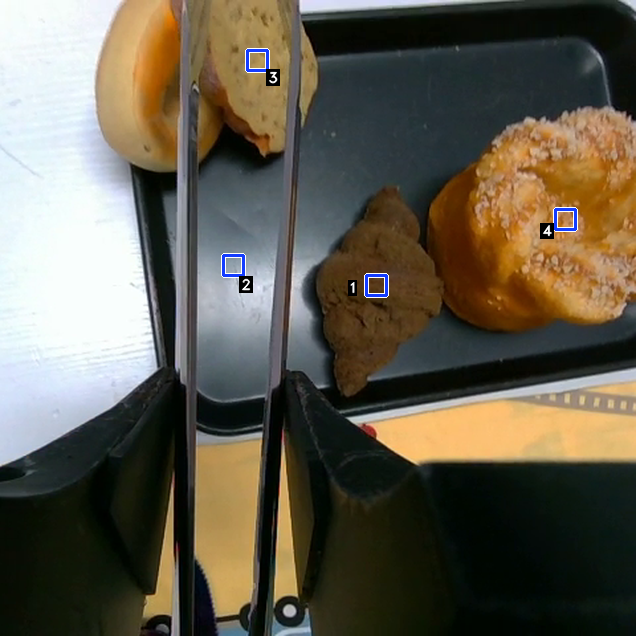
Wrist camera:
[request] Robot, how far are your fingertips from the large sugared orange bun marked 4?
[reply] 250 millimeters
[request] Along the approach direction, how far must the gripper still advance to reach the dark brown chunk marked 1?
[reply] 110 millimeters
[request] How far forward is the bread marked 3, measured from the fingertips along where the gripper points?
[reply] 193 millimeters
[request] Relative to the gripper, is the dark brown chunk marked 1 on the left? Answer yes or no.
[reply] no
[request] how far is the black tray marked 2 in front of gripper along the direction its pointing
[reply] 148 millimeters
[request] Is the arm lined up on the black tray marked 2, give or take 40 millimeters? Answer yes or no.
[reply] no
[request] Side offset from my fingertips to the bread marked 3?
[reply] right 8 millimeters
